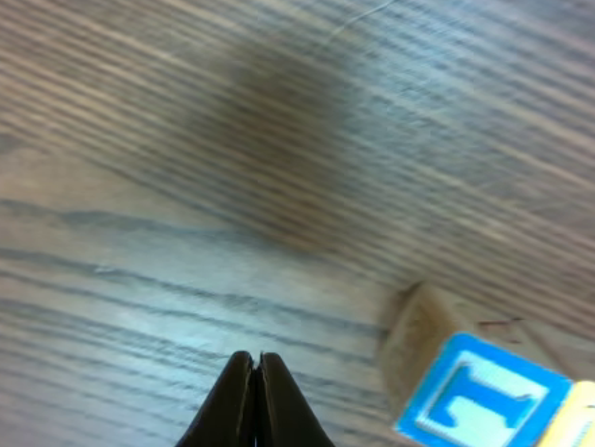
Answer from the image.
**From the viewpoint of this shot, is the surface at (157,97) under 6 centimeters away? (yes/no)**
No

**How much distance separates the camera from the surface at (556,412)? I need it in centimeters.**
10.6 centimeters

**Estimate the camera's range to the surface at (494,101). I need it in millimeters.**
118 millimeters

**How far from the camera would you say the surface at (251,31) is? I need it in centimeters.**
11.4 centimeters

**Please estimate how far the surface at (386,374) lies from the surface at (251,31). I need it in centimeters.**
10.4 centimeters

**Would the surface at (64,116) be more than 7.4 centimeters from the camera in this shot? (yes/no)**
Yes

